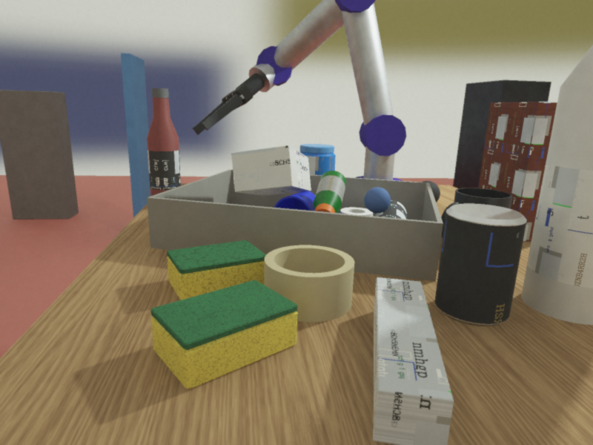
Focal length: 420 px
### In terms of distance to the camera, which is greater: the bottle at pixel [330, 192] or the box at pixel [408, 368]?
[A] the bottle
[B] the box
[A] the bottle

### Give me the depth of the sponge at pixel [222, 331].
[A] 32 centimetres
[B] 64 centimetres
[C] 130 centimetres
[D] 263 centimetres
[A] 32 centimetres

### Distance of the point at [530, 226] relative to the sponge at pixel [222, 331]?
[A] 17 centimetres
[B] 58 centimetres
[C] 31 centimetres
[B] 58 centimetres

